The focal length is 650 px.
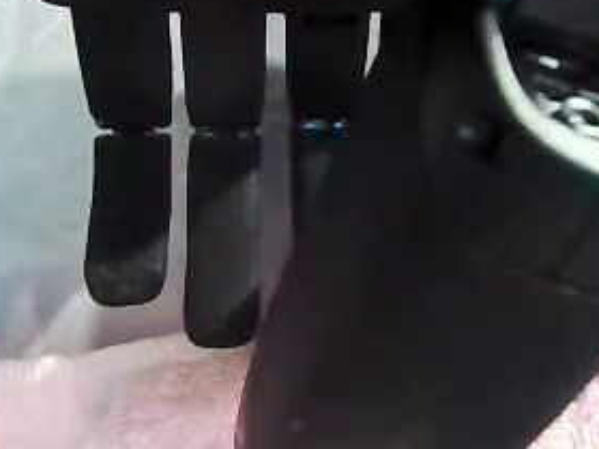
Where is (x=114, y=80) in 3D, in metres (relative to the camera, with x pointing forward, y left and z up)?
(0.134, 0.039, 0.030)

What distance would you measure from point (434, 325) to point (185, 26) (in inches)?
3.20

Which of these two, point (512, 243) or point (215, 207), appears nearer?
point (512, 243)

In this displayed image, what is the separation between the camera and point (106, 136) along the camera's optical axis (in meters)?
0.143

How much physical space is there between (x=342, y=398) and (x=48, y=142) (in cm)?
15.8

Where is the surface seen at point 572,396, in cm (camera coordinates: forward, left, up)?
(6.7, -2.8, -1.8)

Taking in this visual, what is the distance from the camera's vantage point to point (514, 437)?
7.0 centimetres

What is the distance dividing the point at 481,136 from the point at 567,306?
1.8 cm

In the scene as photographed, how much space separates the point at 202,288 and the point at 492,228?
93 millimetres

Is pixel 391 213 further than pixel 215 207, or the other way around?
pixel 215 207

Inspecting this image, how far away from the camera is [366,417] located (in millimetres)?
72

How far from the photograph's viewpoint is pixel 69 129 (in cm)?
19.7

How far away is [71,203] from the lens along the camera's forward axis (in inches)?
7.95

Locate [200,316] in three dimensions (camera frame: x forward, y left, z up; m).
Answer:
(0.137, 0.021, -0.019)

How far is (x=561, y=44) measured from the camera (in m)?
0.052

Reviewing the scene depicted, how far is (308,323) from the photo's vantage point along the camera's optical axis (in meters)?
0.072

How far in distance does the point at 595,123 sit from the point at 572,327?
0.75 inches

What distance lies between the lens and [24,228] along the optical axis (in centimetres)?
20.8

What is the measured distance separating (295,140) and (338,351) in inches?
2.81

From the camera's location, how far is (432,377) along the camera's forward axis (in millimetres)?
66

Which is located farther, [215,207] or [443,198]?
[215,207]
